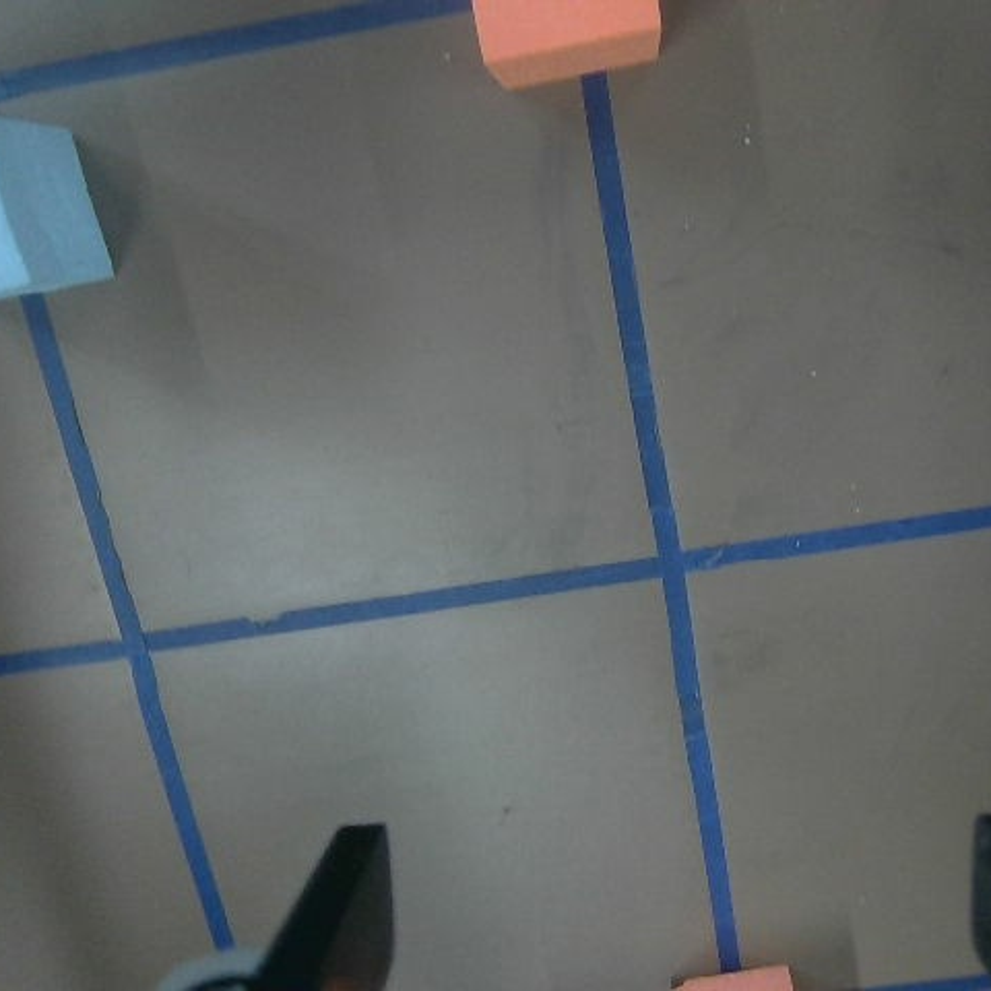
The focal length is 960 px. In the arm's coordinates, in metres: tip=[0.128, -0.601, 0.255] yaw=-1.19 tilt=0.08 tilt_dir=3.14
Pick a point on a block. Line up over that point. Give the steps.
Block: pixel (19, 232)
Spot straight below the gripper: (651, 518)
Offset right in the picture ≈ -0.221 m
Offset up in the picture ≈ 0.122 m
Picture right, in the arm's axes = (cos(yaw), sin(yaw)) = (cos(-1.19), sin(-1.19)) = (0.372, -0.928)
Picture up, in the arm's axes = (-sin(yaw), cos(yaw)) = (0.928, 0.372)
Move = offset right * picture right + offset up * picture up = -0.221 * (0.372, -0.928) + 0.122 * (0.928, 0.372) = (0.031, 0.250) m
Target = tip + move = (0.128, -0.601) + (0.031, 0.250) = (0.159, -0.351) m
Length of the move = sqrt(0.031^2 + 0.250^2) = 0.252 m
Already lined up (within 0.02 m)? 0.252 >= 0.02, so no
